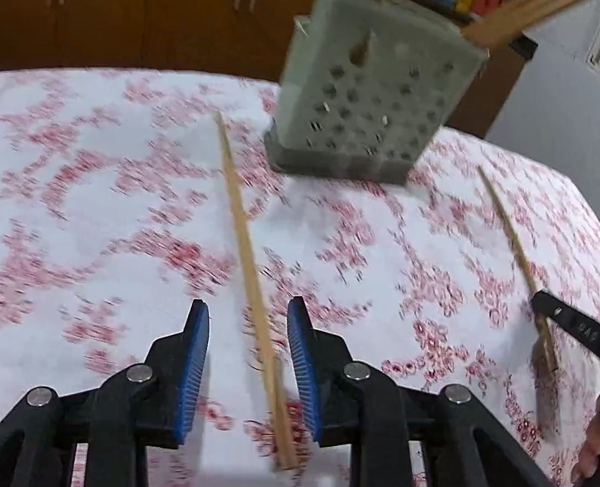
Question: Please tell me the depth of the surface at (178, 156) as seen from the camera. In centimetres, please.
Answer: Approx. 22.4 cm.

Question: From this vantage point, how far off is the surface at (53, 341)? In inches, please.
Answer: Approx. 4.8 in.

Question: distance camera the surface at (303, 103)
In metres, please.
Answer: Approx. 0.204 m.

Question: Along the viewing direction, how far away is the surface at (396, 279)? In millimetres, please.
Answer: Approx. 215 mm.

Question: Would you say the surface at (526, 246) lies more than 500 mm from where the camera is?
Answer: No.

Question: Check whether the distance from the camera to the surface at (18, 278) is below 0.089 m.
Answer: No.

